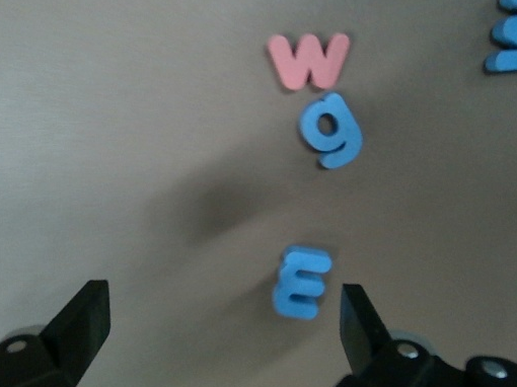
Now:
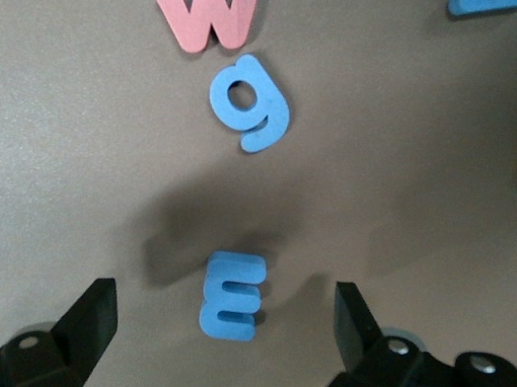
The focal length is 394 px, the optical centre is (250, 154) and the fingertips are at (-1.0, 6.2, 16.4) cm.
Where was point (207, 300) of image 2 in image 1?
[282, 284]
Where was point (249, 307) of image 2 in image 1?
[315, 292]
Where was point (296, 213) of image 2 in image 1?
[358, 218]
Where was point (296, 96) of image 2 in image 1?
[368, 127]
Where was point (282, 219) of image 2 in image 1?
[346, 222]
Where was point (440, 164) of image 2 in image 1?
[470, 185]
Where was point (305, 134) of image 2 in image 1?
[371, 157]
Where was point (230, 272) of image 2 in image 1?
[302, 262]
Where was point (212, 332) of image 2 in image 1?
[283, 311]
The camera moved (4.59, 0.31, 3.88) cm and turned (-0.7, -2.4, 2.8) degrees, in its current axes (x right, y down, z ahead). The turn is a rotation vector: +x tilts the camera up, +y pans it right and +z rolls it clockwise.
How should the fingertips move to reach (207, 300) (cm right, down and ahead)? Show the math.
In image 1: (282, 284)
Lens distortion: small
Corrected for the turn = (282, 284) rotated by (0.7, 2.4, -2.8) degrees = (305, 277)
Disparity in x = 305 - 207 = 98 px
Pixels from centre = 305 - 250 = 55 px
Depth = (focal length × move right - pixels from centre × move ahead) / disparity = (394 × 4.59 - 55 × 3.88) / 98 = (1808.46 - 213.4) / 98 = 1595.06 / 98 = 16.3 cm
Right of the camera = (x - centre x) × depth / focal length = (207 - 250) × 16.3 / 394 = -1.8 cm
Down from the camera = (y - centre y) × depth / focal length = (300 - 154) × 16.3 / 394 = 6.0 cm
Offset = (right, down, depth) - fingertips = (-1.8, 6.0, 16.3) - (-1.0, 6.2, 16.4) = (-0.8, -0.2, -0.1) cm
Is that point where the fingertips would close? yes
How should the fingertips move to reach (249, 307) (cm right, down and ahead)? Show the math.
In image 1: (315, 292)
Lens distortion: small
Corrected for the turn = (315, 292) rotated by (0.7, 2.4, -2.8) degrees = (338, 284)
Disparity in x = 338 - 249 = 89 px
Pixels from centre = 338 - 250 = 88 px
Depth = (focal length × move right - pixels from centre × move ahead) / disparity = (394 × 4.59 - 88 × 3.88) / 89 = (1808.46 - 341.44) / 89 = 1467.02 / 89 = 16.5 cm
Right of the camera = (x - centre x) × depth / focal length = (249 - 250) × 16.5 / 394 = 0.0 cm
Down from the camera = (y - centre y) × depth / focal length = (307 - 154) × 16.5 / 394 = 6.4 cm
Offset = (right, down, depth) - fingertips = (0.0, 6.4, 16.5) - (-1.0, 6.2, 16.4) = (1.0, 0.2, 0.1) cm
Is that point where the fingertips would close? yes
